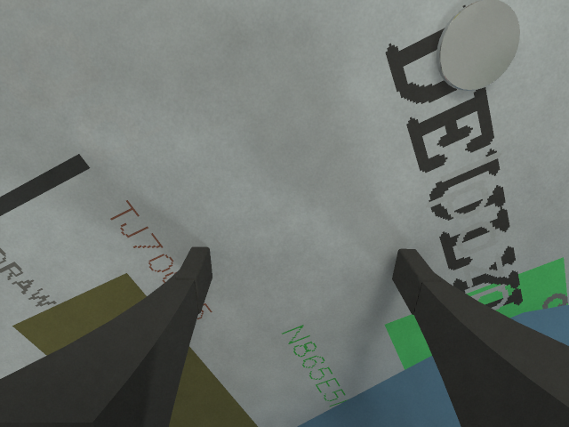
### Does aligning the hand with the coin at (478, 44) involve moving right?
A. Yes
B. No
A.

